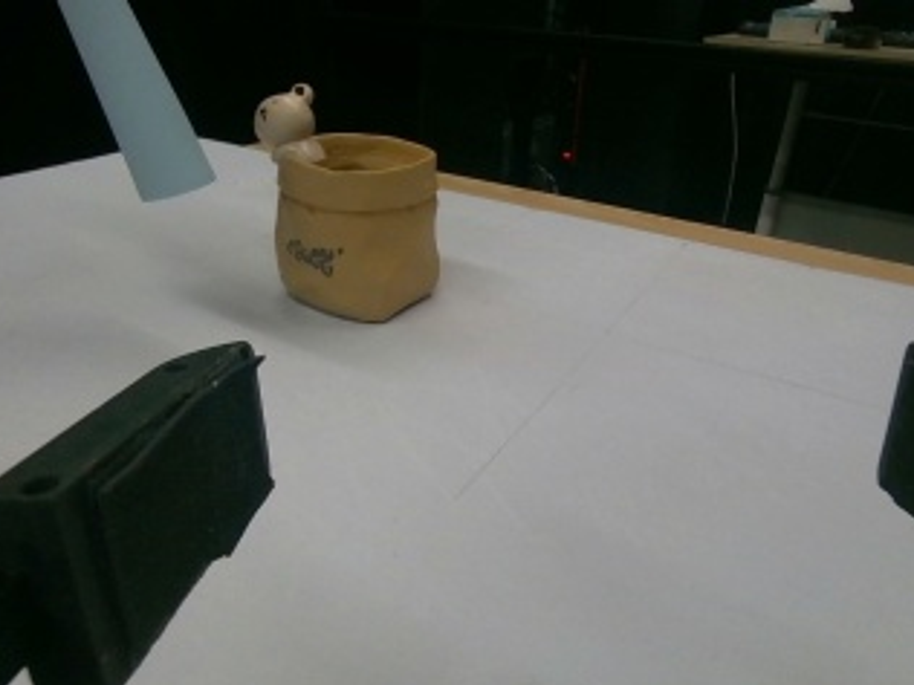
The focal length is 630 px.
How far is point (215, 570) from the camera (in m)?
0.185
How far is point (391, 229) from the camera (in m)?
0.299
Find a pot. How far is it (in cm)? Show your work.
Pixel: (354, 241)
Endpoints: (276, 228), (435, 228)
Size in the image = 435 − 276 = 159 px
Real size ≈ 7.9 cm
Depth = focal length × real size / size in the image = 630 × 7.9 / 159 = 31.3 cm
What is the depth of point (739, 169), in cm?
162.3
